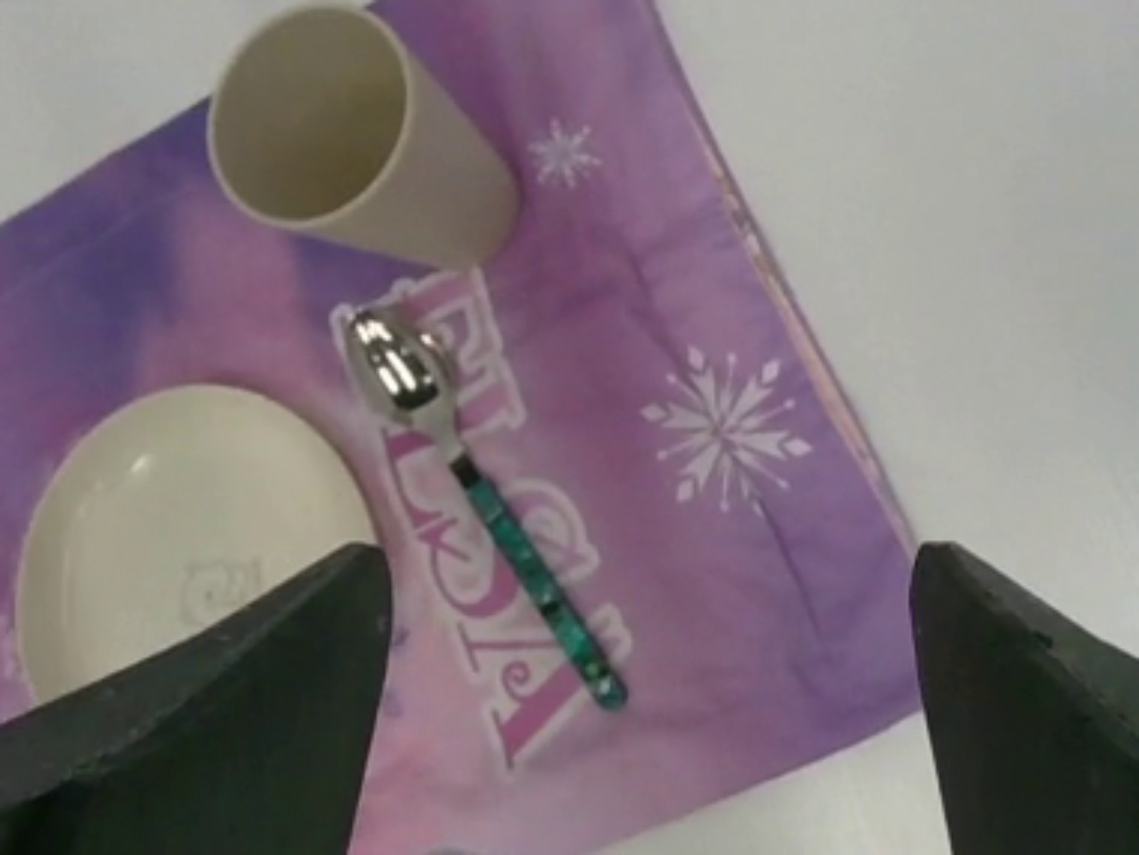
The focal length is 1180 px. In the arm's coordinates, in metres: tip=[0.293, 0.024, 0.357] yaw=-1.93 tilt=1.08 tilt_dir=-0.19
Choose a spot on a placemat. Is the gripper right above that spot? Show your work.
Placemat: pixel (710, 363)
Going straight down, the gripper lands at: (909, 602)
Error right in the picture ≈ -0.079 m
Error up in the picture ≈ 0.101 m
Picture right, in the arm's axes = (cos(yaw), sin(yaw)) = (cos(-1.93), sin(-1.93)) = (-0.352, -0.936)
Picture up, in the arm's axes = (-sin(yaw), cos(yaw)) = (0.936, -0.352)
Move = error right * picture right + error up * picture up = -0.079 * (-0.352, -0.936) + 0.101 * (0.936, -0.352) = (0.122, 0.038) m
Goal = tip + move = (0.293, 0.024) + (0.122, 0.038) = (0.415, 0.062) m
Distance to move = sqrt(0.122^2 + 0.038^2) = 0.128 m
Lined up (within 0.02 m)? 0.128 >= 0.02, so no
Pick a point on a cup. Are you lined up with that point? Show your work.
Cup: pixel (333, 127)
Going straight down, the gripper lands at: (909, 602)
Error right in the picture ≈ -0.221 m
Error up in the picture ≈ 0.194 m
Picture right, in the arm's axes = (cos(yaw), sin(yaw)) = (cos(-1.93), sin(-1.93)) = (-0.352, -0.936)
Picture up, in the arm's axes = (-sin(yaw), cos(yaw)) = (0.936, -0.352)
Move = error right * picture right + error up * picture up = -0.221 * (-0.352, -0.936) + 0.194 * (0.936, -0.352) = (0.259, 0.139) m
Goal = tip + move = (0.293, 0.024) + (0.259, 0.139) = (0.552, 0.163) m
Distance to move = sqrt(0.259^2 + 0.139^2) = 0.294 m
Lined up (within 0.02 m)? 0.294 >= 0.02, so no
